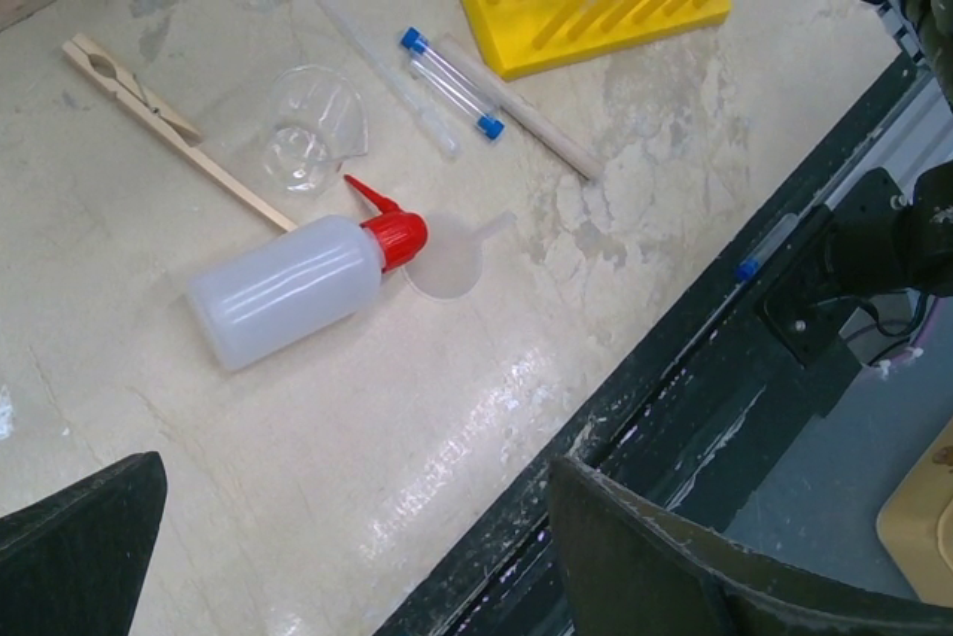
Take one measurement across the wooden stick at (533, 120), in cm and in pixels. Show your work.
Real span ≈ 15.3 cm
Endpoints: (439, 40), (599, 176)
Span in the image = √((599 - 439)² + (176 - 40)²) = 210 px
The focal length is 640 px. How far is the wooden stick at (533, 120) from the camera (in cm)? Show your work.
Distance from the camera = focal length × real span / span in the image = 640 × 15.3 / 210 = 46.6 cm
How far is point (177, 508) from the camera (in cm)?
38.1
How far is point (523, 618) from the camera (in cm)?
43.8
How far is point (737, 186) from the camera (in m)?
0.531
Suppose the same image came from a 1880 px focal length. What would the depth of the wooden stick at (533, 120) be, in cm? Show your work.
Distance from the camera = focal length × real span / span in the image = 1880 × 15.3 / 210 = 137.0 cm
